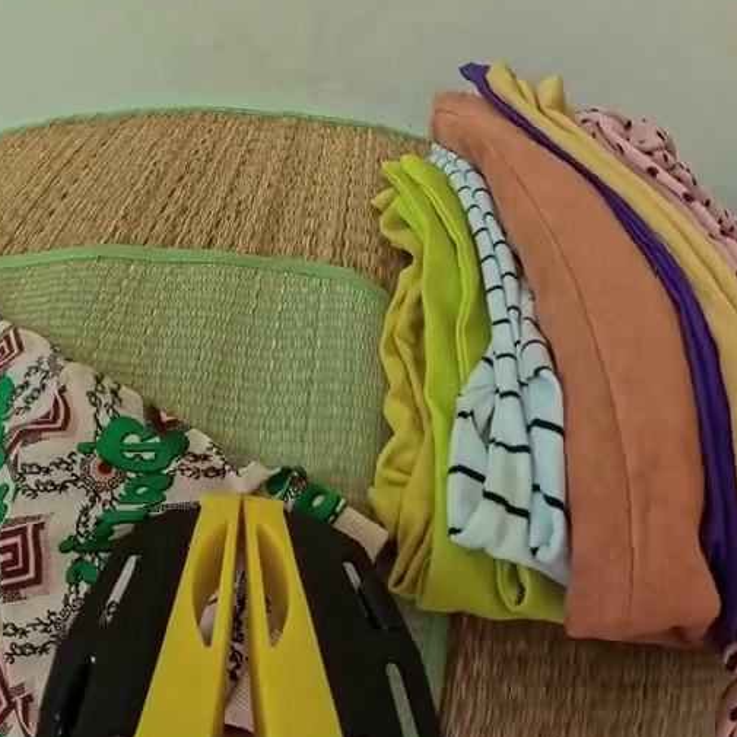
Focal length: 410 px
The distance from the camera to the spot at pixel (140, 218) is 25.9 centimetres.
Of the two, the spot at pixel (448, 717) and the spot at pixel (0, 205), the farther is the spot at pixel (0, 205).
Of the spot at pixel (29, 571) and the spot at pixel (342, 352), nearest the camera position is the spot at pixel (29, 571).
The distance from the camera to the spot at pixel (321, 162) is 33.4 centimetres.
The camera sees the spot at pixel (435, 222) at a depth of 22.1 centimetres.
